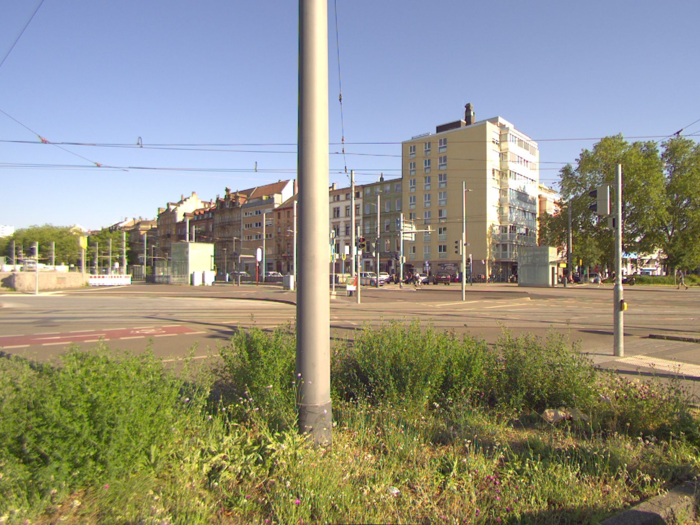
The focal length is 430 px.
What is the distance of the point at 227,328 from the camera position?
1109 centimetres

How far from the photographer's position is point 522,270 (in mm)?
46627

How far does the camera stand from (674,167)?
59.0 metres

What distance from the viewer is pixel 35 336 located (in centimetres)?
998

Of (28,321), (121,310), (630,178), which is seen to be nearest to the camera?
(28,321)

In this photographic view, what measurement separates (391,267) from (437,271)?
19454 mm

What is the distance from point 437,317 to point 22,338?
1042 centimetres

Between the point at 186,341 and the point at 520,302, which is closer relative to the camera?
the point at 186,341

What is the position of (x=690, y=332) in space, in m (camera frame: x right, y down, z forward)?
(7.86, 1.55, 9.50)

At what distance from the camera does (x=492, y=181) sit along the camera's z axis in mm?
64175

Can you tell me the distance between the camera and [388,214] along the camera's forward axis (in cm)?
7480

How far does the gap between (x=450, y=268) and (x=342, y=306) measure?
5079 cm

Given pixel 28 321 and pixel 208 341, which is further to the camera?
pixel 28 321

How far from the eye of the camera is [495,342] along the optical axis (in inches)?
368

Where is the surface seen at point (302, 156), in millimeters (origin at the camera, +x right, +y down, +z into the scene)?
(-375, -826, 3525)

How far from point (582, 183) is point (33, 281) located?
223ft

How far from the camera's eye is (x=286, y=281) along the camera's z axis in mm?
36299

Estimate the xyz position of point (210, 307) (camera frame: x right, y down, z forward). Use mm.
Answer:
(-5375, 1681, 16940)

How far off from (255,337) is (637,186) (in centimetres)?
6164

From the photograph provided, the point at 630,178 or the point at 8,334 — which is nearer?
the point at 8,334

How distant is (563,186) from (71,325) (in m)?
65.4

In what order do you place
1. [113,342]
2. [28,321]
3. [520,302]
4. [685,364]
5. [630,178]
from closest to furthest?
1. [685,364]
2. [113,342]
3. [28,321]
4. [520,302]
5. [630,178]

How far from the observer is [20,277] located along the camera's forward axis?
33457 millimetres
